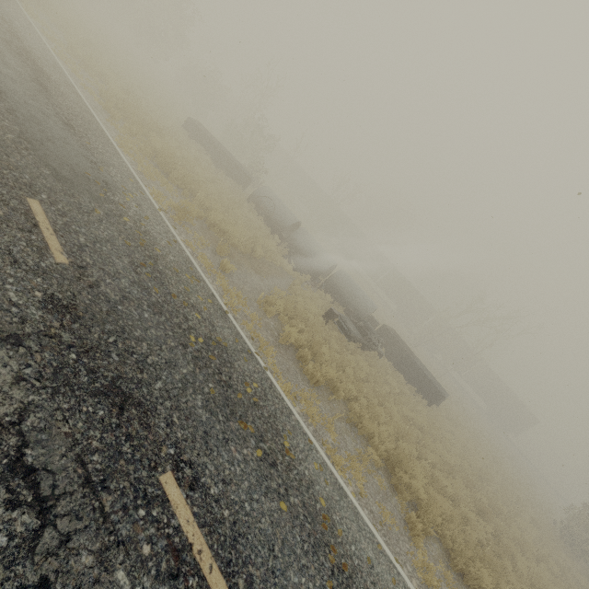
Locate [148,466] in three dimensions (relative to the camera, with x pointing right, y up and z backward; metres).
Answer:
(-1.70, -2.00, -3.42)

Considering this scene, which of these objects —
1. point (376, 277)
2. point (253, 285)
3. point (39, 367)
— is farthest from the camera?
point (376, 277)

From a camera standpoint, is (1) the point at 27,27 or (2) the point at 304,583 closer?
(2) the point at 304,583

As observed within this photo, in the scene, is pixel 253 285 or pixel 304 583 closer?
pixel 304 583

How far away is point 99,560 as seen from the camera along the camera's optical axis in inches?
102

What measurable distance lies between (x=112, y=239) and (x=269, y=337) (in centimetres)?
473

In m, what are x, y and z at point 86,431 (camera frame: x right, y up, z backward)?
(-2.26, -1.48, -3.20)

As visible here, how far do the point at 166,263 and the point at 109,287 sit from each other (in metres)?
2.06

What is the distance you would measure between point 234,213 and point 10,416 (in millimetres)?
13789

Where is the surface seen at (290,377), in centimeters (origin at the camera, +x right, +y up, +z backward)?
(-11, -228, -805)

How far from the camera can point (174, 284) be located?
21.4 ft

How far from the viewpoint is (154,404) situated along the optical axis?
4.04 metres

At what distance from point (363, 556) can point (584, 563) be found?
27.9 metres

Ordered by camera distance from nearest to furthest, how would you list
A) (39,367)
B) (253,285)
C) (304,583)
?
1. (39,367)
2. (304,583)
3. (253,285)

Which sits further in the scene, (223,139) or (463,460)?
(223,139)

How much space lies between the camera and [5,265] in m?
3.83

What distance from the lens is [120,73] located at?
17.6 m

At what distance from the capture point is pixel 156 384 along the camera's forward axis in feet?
14.1

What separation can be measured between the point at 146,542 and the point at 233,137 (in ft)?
112
